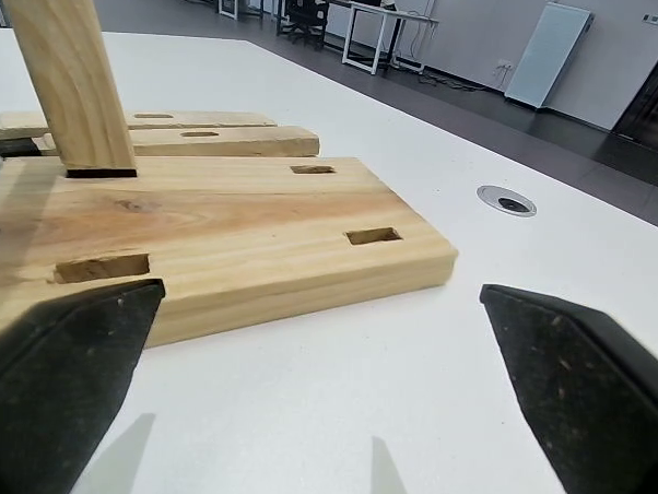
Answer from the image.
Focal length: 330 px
[request] Depth ordering question: the spot at 369,330 in front of the spot at 337,187 relative to the camera?
(a) Yes
(b) No
[reply] (a) Yes
[request] In the actual world, the spot at 337,187 is how far from the spot at 369,330?
(a) 4 in
(b) 7 in
(c) 13 in
[reply] (a) 4 in
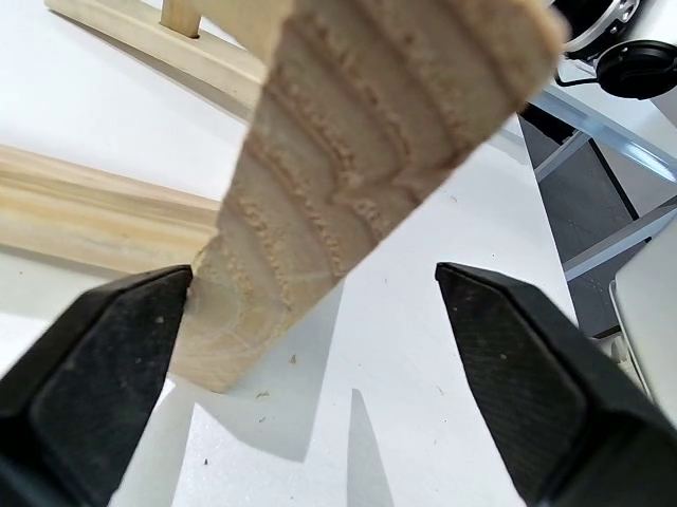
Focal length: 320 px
[request] Depth ordering question: the spot at 435,398 in front of the spot at 248,251 relative to the camera?
(a) Yes
(b) No
[reply] (b) No
[request] In the actual world, the spot at 435,398 is how far from the spot at 112,230?
(a) 14 in
(b) 6 in
[reply] (b) 6 in
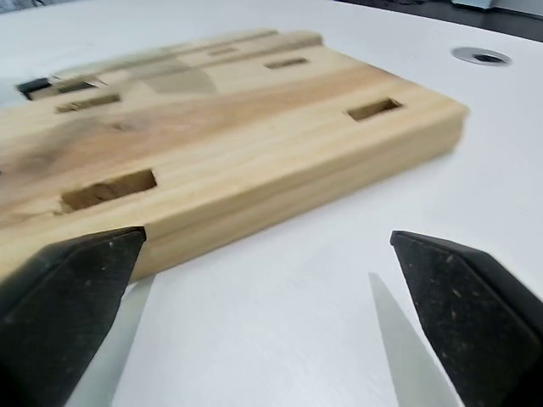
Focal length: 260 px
[request] Depth ordering question: the spot at 128,307 in front of the spot at 174,89 relative to the camera?
(a) Yes
(b) No
[reply] (a) Yes
[request] In the actual world, the spot at 361,167 is how far from the spot at 174,89?
(a) 3 in
(b) 6 in
(c) 10 in
[reply] (b) 6 in
